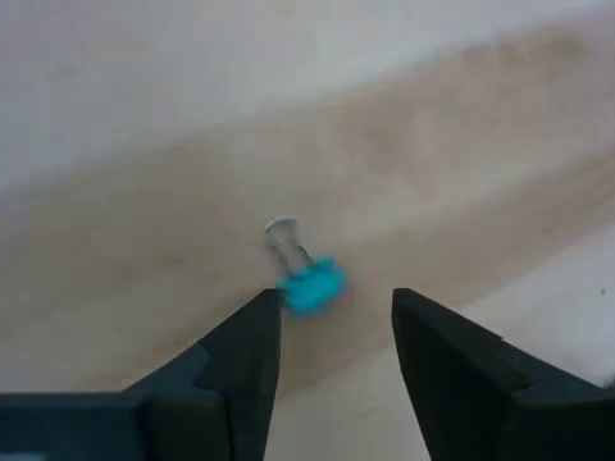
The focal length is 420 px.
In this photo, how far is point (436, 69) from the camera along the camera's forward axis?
0.112 m

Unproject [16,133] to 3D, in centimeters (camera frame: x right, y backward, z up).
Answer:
(-6.0, -8.3, 2.0)

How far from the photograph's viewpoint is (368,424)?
12.7 cm

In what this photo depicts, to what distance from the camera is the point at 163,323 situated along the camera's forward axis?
0.101 metres

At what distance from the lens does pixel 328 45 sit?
101 mm

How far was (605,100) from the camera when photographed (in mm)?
133

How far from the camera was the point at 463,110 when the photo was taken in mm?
117

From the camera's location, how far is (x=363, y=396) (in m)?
0.125

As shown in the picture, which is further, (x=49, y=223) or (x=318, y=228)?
(x=318, y=228)

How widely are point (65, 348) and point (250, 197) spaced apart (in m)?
0.056

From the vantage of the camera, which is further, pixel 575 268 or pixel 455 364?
pixel 575 268

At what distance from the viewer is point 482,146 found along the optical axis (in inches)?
4.78

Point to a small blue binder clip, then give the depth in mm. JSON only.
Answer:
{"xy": [306, 284], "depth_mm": 106}

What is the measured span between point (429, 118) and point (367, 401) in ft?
0.278

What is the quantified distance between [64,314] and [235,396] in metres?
0.055

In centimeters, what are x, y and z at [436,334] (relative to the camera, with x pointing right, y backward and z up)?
(2.4, -7.9, -2.0)

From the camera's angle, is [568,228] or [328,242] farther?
[568,228]

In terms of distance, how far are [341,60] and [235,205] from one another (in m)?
0.044
